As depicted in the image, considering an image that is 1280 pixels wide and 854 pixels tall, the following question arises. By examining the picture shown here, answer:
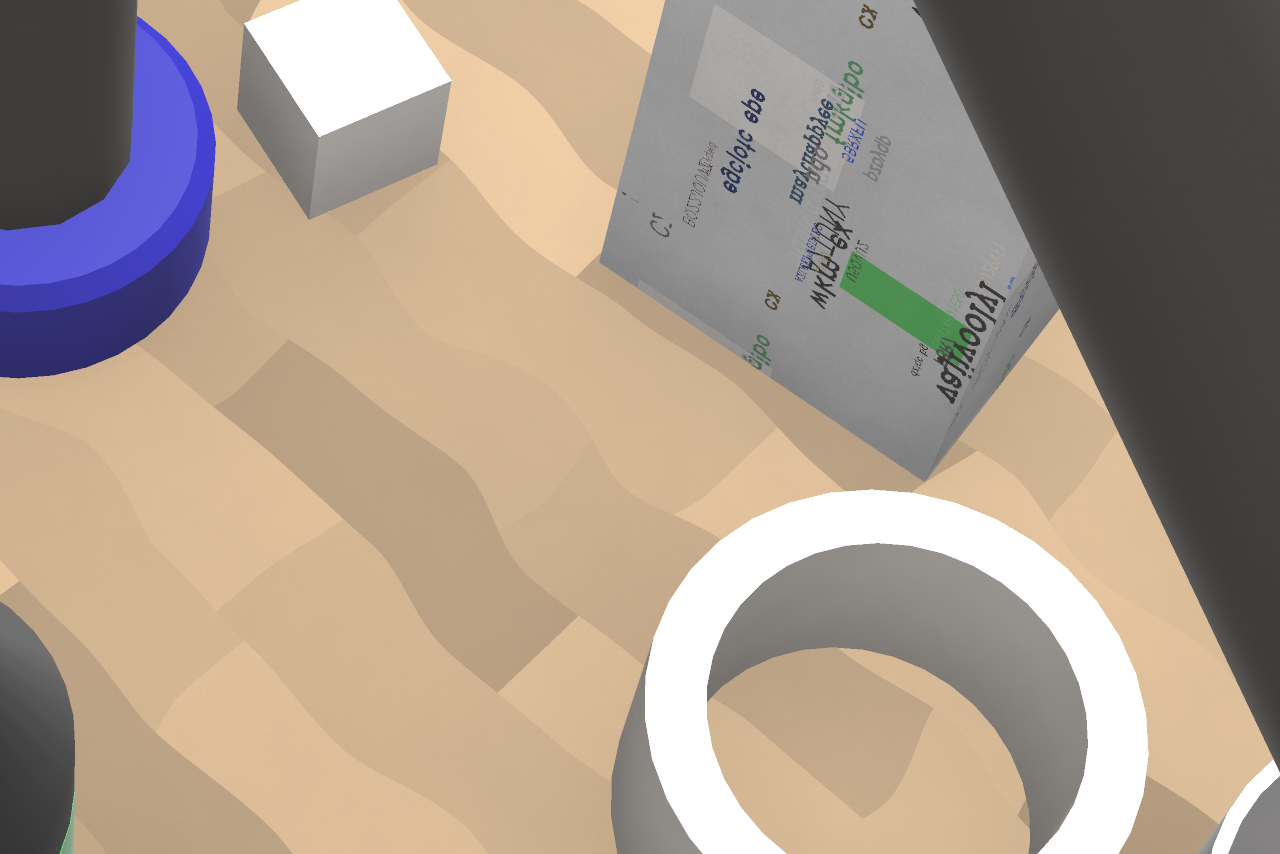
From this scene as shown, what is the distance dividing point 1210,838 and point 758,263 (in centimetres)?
16.6

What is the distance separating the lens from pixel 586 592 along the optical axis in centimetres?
76.2

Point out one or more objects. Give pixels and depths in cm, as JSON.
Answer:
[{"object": "cube", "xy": [341, 98], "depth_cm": 77.5}]

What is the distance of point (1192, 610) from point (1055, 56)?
0.508m

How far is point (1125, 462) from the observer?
0.797m

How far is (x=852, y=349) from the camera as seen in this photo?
766mm

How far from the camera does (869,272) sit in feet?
2.434

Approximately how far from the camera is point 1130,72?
0.281 meters

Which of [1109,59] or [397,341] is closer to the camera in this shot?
[1109,59]

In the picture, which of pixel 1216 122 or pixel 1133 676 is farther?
pixel 1133 676

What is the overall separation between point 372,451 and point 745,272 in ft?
0.290

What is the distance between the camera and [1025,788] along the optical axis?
2.471 feet

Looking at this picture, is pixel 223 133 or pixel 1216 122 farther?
pixel 223 133

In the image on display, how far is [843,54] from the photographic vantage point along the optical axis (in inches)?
27.36

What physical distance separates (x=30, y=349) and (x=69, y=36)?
3.44 inches

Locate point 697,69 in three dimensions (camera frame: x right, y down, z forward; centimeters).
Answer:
(1.2, -7.2, 72.7)

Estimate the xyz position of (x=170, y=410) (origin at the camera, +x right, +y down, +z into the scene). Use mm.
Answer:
(-100, -4, 769)

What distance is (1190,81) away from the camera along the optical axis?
279 millimetres
